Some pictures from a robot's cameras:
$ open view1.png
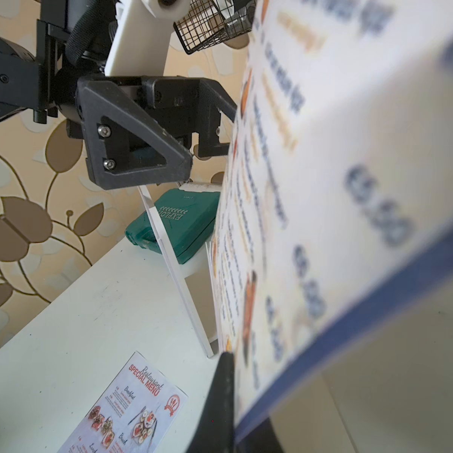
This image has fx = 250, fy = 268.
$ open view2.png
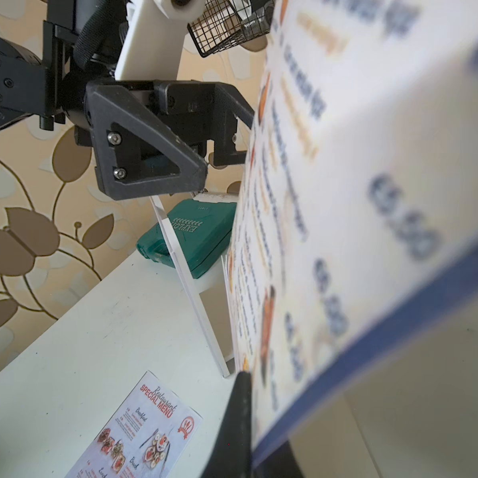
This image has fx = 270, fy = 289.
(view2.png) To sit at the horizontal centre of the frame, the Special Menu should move right.
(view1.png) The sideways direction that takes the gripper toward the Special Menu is left.
